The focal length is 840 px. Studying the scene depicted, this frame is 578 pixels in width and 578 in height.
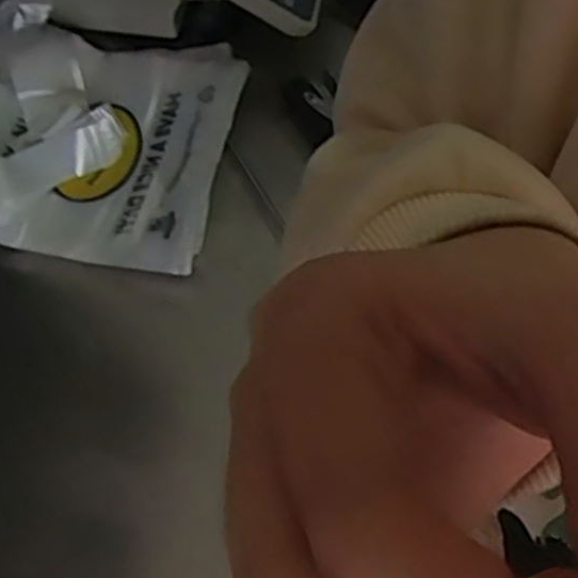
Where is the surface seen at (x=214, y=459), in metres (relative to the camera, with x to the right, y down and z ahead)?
(-0.056, 0.128, 0.628)

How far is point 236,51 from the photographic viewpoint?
725mm

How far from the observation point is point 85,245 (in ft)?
2.228

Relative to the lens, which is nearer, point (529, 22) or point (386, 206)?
point (386, 206)

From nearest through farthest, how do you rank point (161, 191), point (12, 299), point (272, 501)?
point (272, 501)
point (161, 191)
point (12, 299)

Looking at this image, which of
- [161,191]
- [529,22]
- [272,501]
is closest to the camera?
[272,501]

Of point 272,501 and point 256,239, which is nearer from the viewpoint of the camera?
point 272,501

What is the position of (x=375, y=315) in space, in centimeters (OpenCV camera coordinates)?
(1.4, 0.4, 13.5)

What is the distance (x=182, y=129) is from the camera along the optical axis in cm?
71.3

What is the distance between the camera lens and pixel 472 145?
0.772 ft

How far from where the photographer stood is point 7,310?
2.480 ft

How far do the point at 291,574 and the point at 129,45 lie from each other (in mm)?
702

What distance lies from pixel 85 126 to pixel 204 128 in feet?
0.320

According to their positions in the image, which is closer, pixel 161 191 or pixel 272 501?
pixel 272 501

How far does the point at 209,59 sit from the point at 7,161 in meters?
0.187

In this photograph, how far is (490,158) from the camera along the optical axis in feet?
0.766

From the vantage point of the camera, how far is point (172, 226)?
2.170 ft

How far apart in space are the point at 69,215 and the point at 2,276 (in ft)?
0.300

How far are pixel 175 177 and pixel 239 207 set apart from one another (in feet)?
0.187

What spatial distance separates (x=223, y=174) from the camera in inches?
27.20

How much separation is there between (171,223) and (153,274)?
4.5cm

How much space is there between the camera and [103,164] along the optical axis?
0.717 meters

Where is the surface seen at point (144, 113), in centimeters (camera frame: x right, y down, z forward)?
(-12.4, -15.1, 73.1)
